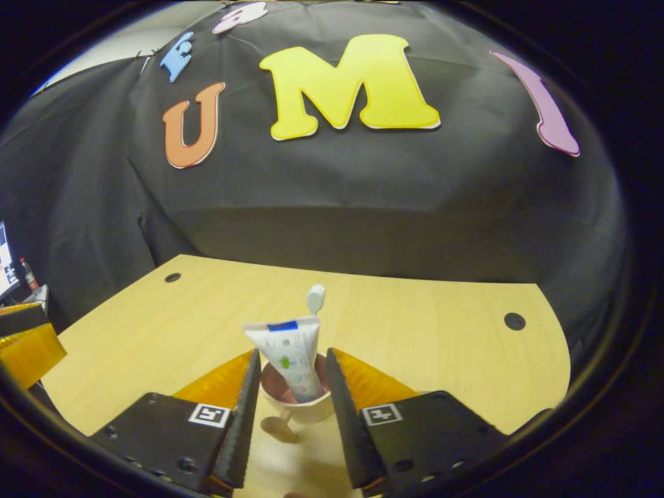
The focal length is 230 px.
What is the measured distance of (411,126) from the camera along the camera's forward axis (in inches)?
13.29

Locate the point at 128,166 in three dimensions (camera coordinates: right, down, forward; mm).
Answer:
(-683, -345, 469)

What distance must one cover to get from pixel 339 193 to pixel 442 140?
0.788ft

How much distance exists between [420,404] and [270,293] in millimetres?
382

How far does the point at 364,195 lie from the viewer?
41.5 centimetres

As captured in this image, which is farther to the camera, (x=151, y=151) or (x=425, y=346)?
(x=151, y=151)

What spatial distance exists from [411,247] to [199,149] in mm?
586

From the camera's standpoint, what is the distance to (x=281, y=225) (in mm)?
482

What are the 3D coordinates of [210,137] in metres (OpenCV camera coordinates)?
(-0.297, -0.333, 0.443)

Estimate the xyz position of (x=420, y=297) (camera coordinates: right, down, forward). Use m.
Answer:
(0.168, 0.099, 0.382)

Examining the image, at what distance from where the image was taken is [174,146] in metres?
0.467

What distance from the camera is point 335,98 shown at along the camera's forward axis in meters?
0.355

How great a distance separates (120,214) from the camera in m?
0.489

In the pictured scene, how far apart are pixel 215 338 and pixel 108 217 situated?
0.687 m

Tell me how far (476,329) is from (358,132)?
1.472 ft

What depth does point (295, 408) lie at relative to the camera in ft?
0.426

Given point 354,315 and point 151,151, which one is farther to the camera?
point 151,151

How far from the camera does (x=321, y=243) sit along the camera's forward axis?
47.5cm

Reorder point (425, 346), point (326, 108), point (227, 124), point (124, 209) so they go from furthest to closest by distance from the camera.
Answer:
point (124, 209), point (227, 124), point (326, 108), point (425, 346)

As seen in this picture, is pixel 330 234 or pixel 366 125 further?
pixel 330 234

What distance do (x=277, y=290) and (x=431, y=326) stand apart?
0.295 m

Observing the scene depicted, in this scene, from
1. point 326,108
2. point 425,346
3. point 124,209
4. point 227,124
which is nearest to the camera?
point 425,346

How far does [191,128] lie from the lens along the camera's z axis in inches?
17.29
